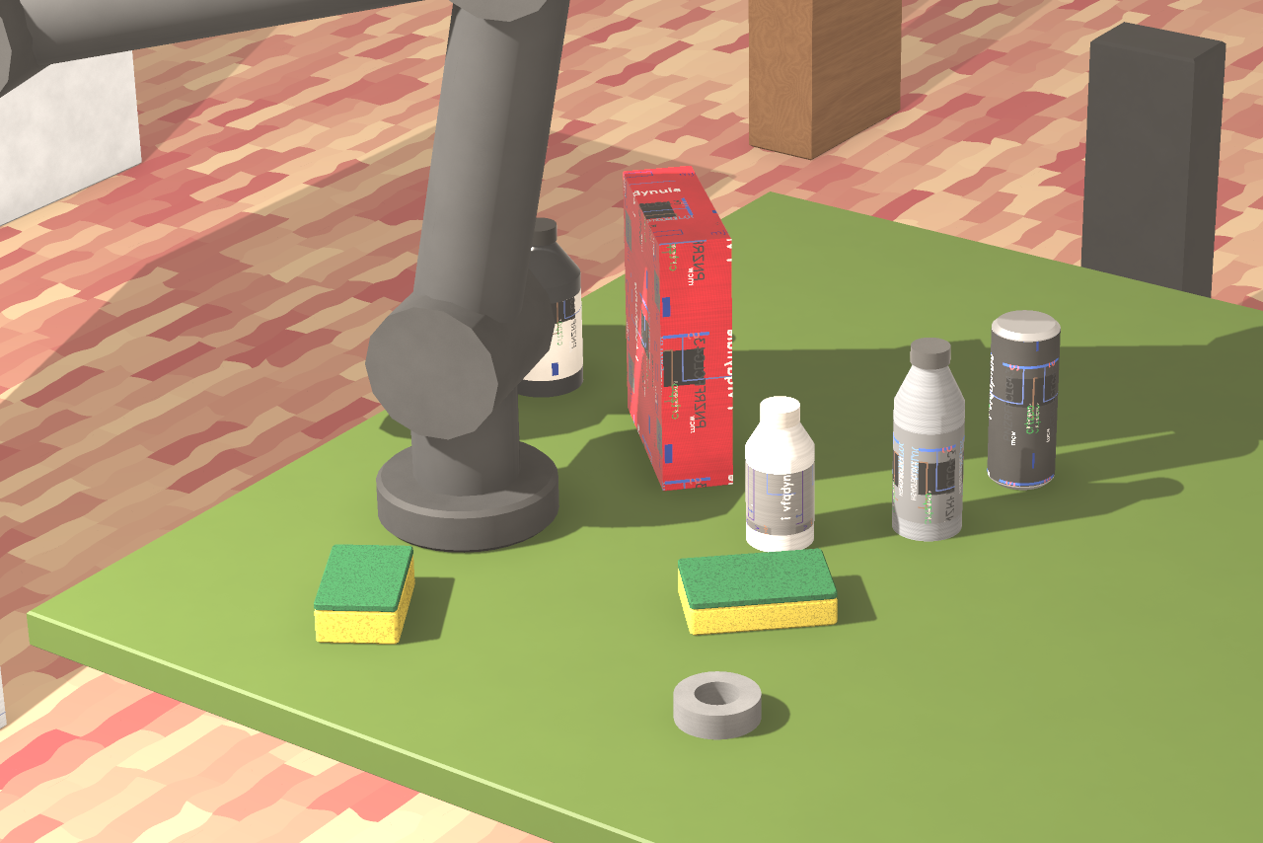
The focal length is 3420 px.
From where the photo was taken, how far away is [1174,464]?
106.94 inches

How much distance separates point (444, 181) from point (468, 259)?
61 mm

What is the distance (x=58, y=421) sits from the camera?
15.604 feet

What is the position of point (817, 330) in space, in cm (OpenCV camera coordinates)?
(16.1, -7.9, 296.3)

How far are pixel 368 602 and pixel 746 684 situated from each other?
0.29m

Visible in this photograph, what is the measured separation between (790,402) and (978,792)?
1.332ft

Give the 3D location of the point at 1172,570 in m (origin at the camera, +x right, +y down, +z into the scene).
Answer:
(0.404, 0.111, 2.557)

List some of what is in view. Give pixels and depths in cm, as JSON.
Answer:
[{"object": "box", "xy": [679, 327], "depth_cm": 263.1}, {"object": "bottle", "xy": [780, 479], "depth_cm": 256.5}]

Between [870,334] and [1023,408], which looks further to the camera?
[870,334]

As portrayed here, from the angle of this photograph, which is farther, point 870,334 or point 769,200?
point 769,200

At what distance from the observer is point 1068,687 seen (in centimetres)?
240.3

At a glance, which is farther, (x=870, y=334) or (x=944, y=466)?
(x=870, y=334)

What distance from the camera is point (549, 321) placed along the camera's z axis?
2622 millimetres

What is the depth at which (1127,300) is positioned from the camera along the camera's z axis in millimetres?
3009

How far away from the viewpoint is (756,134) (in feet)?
18.52

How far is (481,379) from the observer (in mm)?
2538

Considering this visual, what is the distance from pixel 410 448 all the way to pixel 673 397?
212 mm

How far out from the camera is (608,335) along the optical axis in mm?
2962
